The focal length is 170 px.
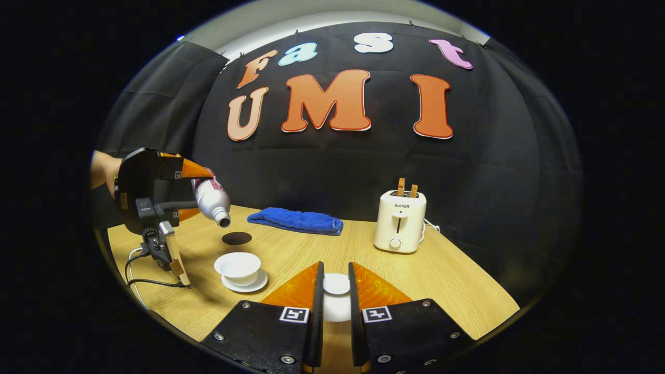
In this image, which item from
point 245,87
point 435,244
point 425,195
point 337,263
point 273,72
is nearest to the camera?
point 337,263

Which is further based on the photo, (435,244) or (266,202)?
(266,202)

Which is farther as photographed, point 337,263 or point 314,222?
point 314,222

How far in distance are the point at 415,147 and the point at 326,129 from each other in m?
0.344

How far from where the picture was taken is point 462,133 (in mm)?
416

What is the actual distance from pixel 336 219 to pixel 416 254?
0.354m

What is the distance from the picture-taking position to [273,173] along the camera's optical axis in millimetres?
707

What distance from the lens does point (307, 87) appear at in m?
0.579

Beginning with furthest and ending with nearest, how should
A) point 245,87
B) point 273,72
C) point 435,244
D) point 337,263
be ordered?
point 245,87 → point 273,72 → point 435,244 → point 337,263

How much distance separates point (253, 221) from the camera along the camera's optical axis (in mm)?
592

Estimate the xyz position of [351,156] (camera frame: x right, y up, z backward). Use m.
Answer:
(0.066, 0.145, -0.594)

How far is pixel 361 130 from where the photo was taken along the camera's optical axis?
55.4cm

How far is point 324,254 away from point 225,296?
27.7 cm

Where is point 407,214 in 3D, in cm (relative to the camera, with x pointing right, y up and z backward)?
(17.3, -6.3, -35.9)

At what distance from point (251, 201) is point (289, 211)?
239 mm

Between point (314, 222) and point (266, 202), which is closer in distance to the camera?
point (314, 222)

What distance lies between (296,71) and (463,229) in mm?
1079

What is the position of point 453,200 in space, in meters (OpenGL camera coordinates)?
(0.441, -0.039, -0.497)

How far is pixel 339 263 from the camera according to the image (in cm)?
35.8

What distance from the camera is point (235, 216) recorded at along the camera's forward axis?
63.7 cm

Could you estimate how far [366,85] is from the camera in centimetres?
49.8

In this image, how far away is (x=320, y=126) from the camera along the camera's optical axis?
0.602 m

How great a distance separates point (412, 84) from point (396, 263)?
66.1 cm
